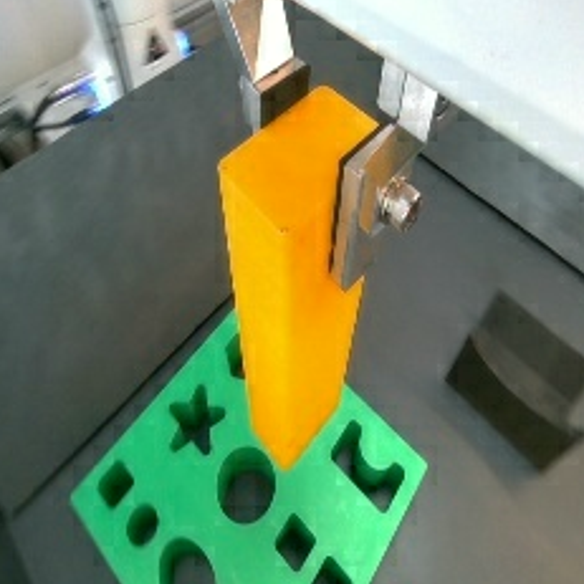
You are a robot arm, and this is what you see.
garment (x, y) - Not in the image.
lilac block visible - No.
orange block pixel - (289,284)
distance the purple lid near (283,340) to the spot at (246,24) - Not in view.
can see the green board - Yes.
